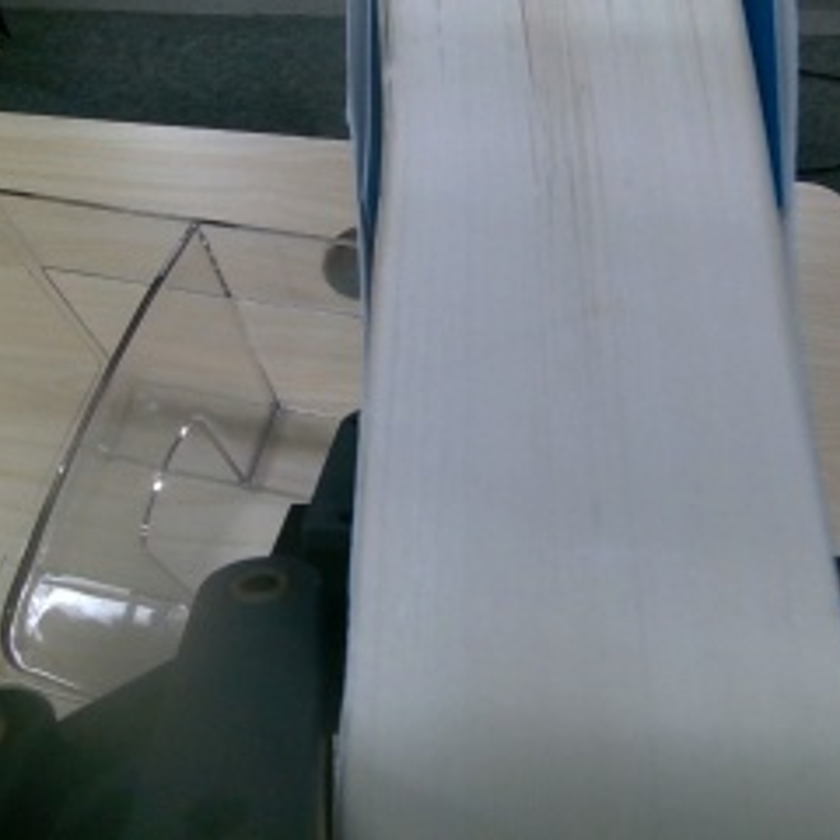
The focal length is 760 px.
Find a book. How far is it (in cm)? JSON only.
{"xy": [603, 691], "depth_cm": 6.4}
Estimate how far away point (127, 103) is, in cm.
146.4
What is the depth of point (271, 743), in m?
0.058
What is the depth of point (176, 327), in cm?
24.6
